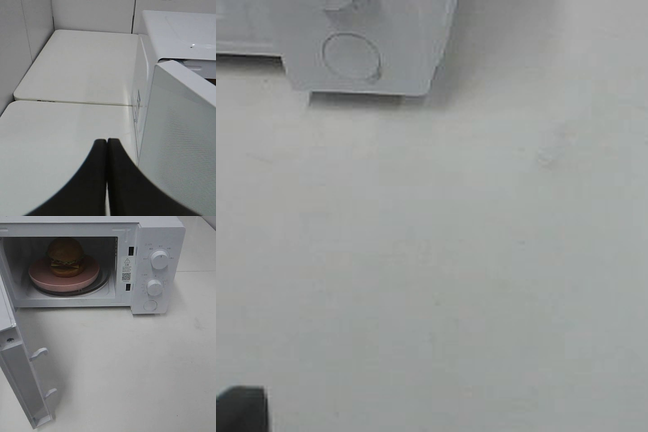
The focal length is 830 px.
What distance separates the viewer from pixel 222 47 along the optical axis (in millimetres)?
571

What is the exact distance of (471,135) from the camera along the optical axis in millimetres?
534

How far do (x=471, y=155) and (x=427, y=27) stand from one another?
8.2cm

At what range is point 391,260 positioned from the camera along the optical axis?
18.60 inches

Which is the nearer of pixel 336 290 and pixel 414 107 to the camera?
pixel 336 290

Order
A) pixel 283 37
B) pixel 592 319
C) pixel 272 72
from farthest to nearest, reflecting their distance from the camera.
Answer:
pixel 272 72
pixel 283 37
pixel 592 319

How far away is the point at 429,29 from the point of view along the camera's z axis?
51.9cm

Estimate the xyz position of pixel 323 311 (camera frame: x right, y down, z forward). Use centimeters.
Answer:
(-5.8, 5.1, 45.3)

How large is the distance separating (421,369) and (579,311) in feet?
0.290

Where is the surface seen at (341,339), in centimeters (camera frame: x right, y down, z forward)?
(-4.7, 6.5, 43.9)

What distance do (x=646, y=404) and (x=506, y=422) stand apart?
6.9cm

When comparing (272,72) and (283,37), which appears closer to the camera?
(283,37)

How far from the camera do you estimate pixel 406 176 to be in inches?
20.29

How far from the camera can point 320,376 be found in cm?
42.7

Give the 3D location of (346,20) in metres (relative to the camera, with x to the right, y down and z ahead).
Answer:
(-0.050, -0.116, 0.505)

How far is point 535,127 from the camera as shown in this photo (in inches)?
21.03

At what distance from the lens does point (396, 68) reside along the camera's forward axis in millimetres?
528

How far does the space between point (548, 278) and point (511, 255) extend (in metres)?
0.027

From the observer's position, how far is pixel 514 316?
1.431 ft

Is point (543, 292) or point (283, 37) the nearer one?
point (543, 292)

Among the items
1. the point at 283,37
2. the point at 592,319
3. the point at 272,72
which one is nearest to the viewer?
the point at 592,319

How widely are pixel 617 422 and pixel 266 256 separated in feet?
0.716

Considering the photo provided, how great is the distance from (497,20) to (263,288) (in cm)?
27.2
